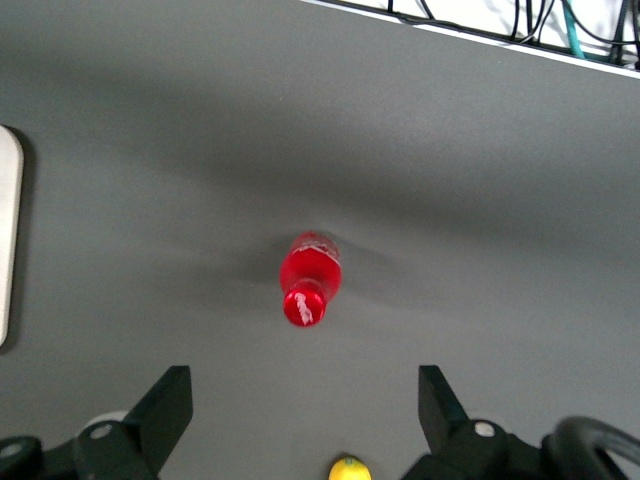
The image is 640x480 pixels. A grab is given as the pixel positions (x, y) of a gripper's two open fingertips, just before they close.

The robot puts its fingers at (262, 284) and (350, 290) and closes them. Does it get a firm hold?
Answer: Yes

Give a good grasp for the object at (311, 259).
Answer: [[273, 279], [342, 292]]

